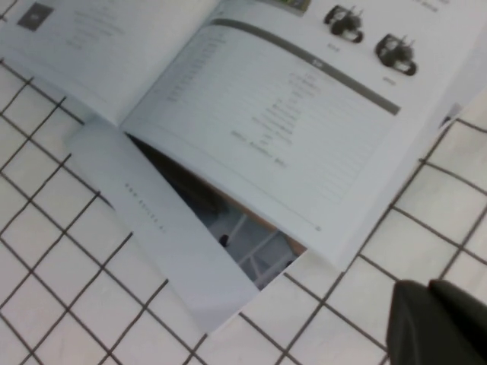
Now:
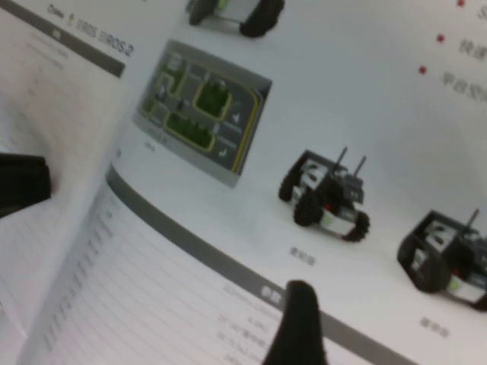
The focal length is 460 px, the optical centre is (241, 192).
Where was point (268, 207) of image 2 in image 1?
[316, 26]
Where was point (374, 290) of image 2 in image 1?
[364, 64]
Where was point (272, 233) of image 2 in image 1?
[317, 37]
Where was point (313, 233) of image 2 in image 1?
[338, 38]
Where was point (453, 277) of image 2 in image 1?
[396, 61]
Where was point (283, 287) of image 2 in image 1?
[323, 60]
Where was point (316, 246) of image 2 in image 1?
[339, 44]
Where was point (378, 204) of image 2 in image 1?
[369, 28]
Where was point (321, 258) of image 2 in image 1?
[342, 49]
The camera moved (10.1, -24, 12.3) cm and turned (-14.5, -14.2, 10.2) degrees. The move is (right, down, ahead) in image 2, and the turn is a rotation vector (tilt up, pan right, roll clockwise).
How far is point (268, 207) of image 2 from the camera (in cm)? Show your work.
In image 1: (316, 26)
Lens distortion: small
Without the rotation = (316, 26) rotated by (14.5, 14.2, -10.2) degrees = (411, -167)
Parallax in y = -167 - 207 = -374 px
Pixels from centre = -167 - 192 = -359 px
Depth = (focal length * move down - pixels from centre * move ahead) / parallax = (460 * (-24) - (-359) * 12.3) / (-374) = (-11040 - (-4415.7)) / (-374) = -6624.3 / (-374) = 17.7 cm
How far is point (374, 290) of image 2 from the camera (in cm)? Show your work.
In image 1: (364, 64)
Lens distortion: small
Without the rotation = (364, 64) rotated by (14.5, 14.2, -10.2) degrees = (479, -135)
Parallax in y = -135 - 290 = -425 px
Pixels from centre = -135 - 192 = -327 px
Depth = (focal length * move down - pixels from centre * move ahead) / parallax = (460 * (-24) - (-327) * 12.3) / (-425) = (-11040 - (-4022.1)) / (-425) = -7017.9 / (-425) = 16.5 cm
